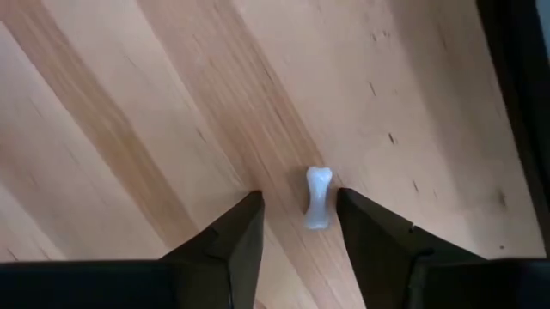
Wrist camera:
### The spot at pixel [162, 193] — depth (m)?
Maybe 0.112 m.

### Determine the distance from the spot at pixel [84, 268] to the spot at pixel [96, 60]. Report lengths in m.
Approximately 0.087 m.

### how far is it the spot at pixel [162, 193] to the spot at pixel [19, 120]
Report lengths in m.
About 0.058 m apart.

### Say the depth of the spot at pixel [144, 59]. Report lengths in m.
Around 0.096 m.

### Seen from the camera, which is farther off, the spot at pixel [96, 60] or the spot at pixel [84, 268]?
The farther one is the spot at pixel [96, 60].

